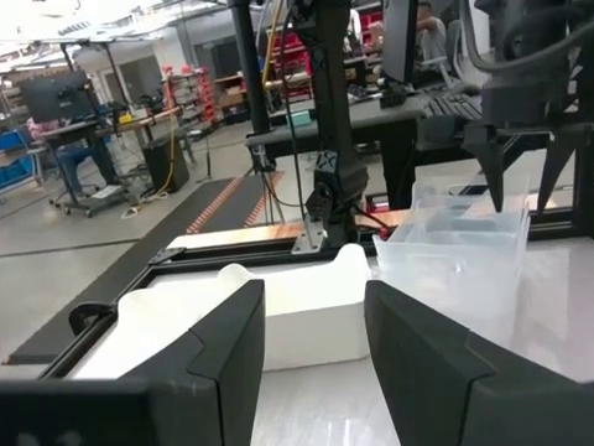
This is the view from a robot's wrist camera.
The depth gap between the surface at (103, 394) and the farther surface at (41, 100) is 396.9 cm.
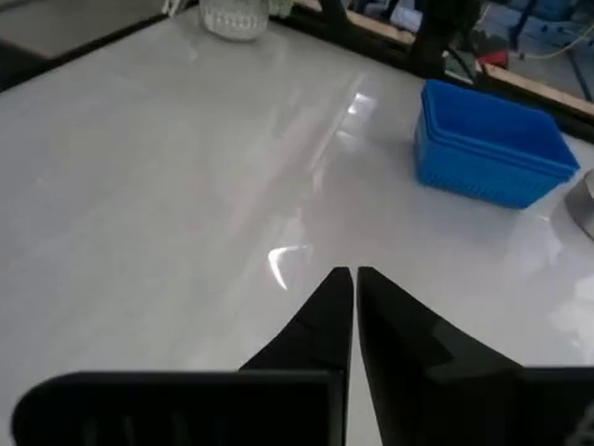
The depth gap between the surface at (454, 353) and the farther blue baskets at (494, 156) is 31.6 cm.
